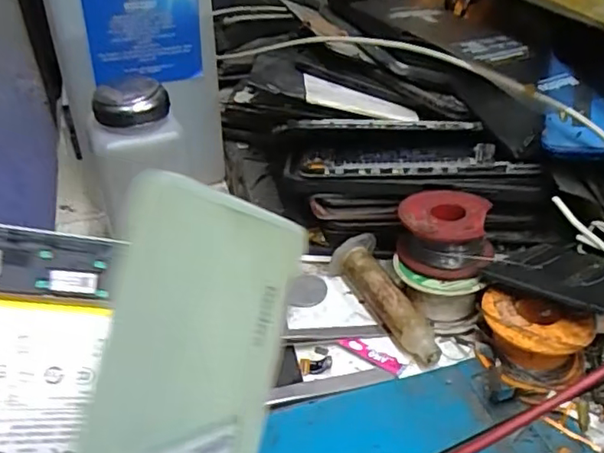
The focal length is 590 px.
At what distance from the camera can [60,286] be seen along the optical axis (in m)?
0.182

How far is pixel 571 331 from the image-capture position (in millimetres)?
275

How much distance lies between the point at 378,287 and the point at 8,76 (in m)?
1.216

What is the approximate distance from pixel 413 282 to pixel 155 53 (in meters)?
0.214

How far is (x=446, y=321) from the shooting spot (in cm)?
31.7

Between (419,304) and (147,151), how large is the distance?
0.170 m

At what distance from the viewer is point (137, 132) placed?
32.8 centimetres

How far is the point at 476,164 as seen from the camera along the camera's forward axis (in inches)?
13.62

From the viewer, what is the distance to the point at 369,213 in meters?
0.353

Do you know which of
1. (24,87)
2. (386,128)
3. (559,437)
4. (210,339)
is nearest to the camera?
(210,339)

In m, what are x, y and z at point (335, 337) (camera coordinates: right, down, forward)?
(0.018, 0.059, 0.313)

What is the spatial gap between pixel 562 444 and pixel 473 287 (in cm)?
8.3

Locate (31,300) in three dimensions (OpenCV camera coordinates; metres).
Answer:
(-0.079, 0.022, 0.176)

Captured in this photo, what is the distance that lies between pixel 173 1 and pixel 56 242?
9.13 inches

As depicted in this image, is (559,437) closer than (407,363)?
Yes

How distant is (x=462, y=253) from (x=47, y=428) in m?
0.212

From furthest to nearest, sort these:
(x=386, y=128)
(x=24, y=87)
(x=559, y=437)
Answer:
1. (x=24, y=87)
2. (x=386, y=128)
3. (x=559, y=437)

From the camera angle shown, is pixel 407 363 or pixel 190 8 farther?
pixel 190 8

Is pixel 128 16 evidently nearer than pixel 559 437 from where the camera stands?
No

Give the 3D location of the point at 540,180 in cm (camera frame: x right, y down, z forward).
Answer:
(13.9, -2.7, 34.0)

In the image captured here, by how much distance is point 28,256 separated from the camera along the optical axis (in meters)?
0.180

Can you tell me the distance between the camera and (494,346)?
0.291 m

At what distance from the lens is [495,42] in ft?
1.170
